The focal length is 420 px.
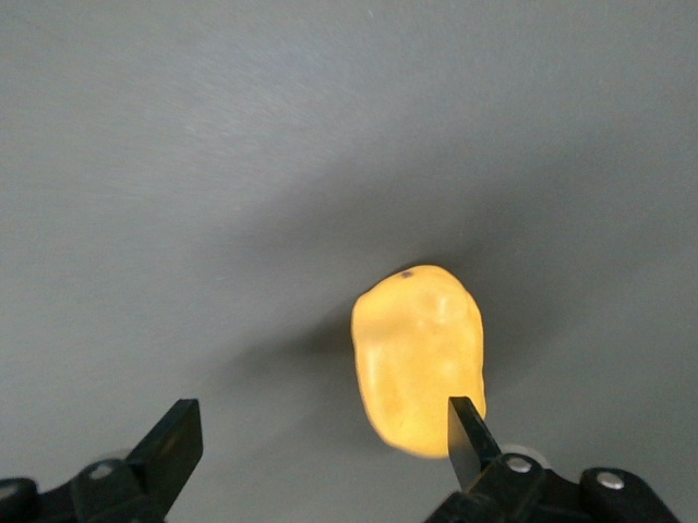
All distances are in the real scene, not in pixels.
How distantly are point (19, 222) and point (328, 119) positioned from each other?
0.506 ft

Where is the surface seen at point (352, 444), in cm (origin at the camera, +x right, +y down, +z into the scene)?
(0.0, 9.9, 23.4)

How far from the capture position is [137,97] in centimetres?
18.8

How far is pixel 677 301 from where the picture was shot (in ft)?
0.732

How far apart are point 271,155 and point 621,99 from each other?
167 mm

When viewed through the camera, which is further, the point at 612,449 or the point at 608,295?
the point at 612,449

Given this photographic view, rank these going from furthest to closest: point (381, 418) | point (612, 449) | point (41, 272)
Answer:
point (612, 449), point (41, 272), point (381, 418)

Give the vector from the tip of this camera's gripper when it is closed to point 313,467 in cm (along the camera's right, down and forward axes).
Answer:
(-1.2, 5.2, 7.3)

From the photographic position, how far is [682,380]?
23.5 centimetres

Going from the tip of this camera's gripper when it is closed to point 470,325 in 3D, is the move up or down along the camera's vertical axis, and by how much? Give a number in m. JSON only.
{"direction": "up", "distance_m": 0.037}

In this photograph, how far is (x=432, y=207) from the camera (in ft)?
0.675

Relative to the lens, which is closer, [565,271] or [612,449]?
[565,271]

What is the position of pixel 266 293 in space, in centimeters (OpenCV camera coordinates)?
(-4.3, 1.4, 21.2)

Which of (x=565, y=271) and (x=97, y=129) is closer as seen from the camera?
(x=97, y=129)

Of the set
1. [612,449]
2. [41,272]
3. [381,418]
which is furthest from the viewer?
[612,449]

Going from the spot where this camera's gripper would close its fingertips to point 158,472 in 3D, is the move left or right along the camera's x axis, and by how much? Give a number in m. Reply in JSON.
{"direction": "left", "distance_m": 0.044}

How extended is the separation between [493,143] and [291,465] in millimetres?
201

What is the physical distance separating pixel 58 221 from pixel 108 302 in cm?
4.4

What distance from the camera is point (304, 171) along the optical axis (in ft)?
0.652

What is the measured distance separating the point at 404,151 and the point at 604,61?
0.101 metres

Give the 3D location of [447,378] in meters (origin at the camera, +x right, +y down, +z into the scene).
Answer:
(0.041, 0.048, 0.180)

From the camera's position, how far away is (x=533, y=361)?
0.228m

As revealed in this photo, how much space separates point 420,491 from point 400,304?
0.134 meters

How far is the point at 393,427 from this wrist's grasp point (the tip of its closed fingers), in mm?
35

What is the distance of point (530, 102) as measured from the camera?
196 millimetres

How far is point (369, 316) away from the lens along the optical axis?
18.1 cm

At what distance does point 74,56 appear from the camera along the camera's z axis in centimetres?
18.3
